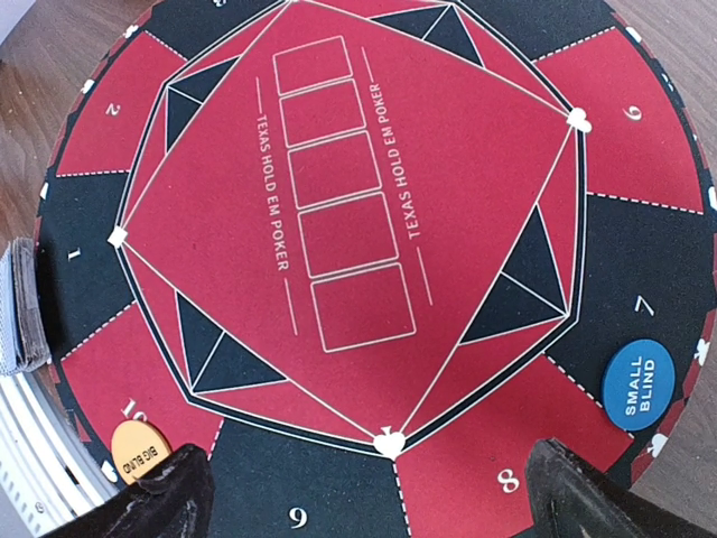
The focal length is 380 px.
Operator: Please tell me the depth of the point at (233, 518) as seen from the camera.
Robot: 17.4 centimeters
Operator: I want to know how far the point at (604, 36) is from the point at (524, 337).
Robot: 20.9 centimeters
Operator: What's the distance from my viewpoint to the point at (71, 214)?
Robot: 21.8 centimeters
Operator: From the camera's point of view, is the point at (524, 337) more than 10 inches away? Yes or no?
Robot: No
